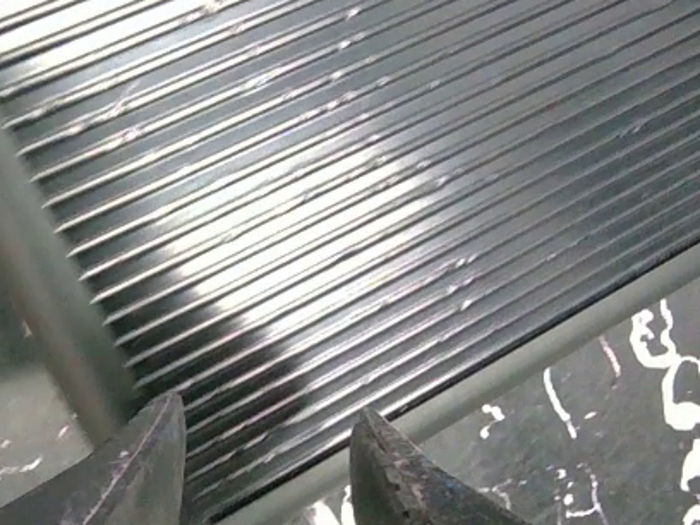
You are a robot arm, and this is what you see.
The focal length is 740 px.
Prompt: Camera distance of the surface at (268, 402), in cm?
Response: about 15.7 cm

Prompt: For the surface at (366, 179) and the surface at (573, 285), which is farther from the camera?
Response: the surface at (573, 285)

Prompt: depth from camera for the surface at (199, 524)
I need it in cm.
Response: about 15.5 cm

Prompt: The surface at (64, 496) — depth, in cm?
Response: about 8.8 cm

Prompt: Give the depth of the surface at (247, 460) relative to the camera. I need it in cm.
Response: about 15.8 cm

Prompt: How much distance separates the camera from the surface at (582, 275), in cm?
Response: about 18.8 cm

Prompt: Please give distance of the surface at (268, 402) from the surface at (199, 524). I need it in cm.
Response: about 3.1 cm

